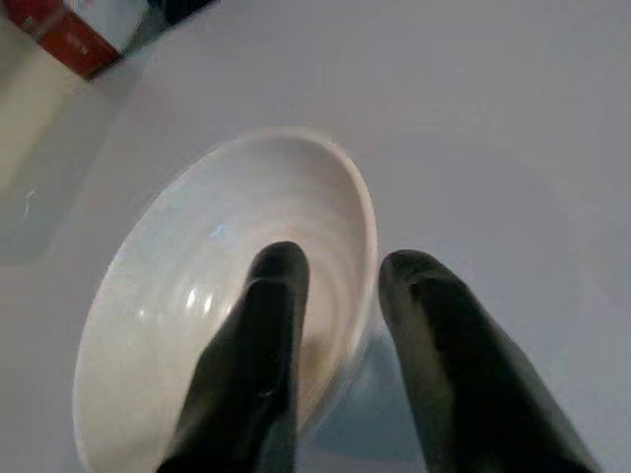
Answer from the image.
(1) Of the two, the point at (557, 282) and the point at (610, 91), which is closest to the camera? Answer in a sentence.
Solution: Of the point at (557, 282) and the point at (610, 91), the one in front from the camera's view is the point at (557, 282).
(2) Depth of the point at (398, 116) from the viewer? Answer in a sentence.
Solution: The point at (398, 116) has a depth from the camera of 22.2 centimetres.
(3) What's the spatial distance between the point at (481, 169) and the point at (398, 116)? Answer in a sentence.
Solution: Measured in 3D, the distance from the point at (481, 169) to the point at (398, 116) is 6.3 centimetres.
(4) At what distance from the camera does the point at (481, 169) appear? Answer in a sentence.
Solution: From where the picture was taken, the point at (481, 169) is about 17.8 centimetres away.
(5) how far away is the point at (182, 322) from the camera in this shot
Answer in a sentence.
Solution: Measured from the camera, the point at (182, 322) is 19.4 centimetres away.
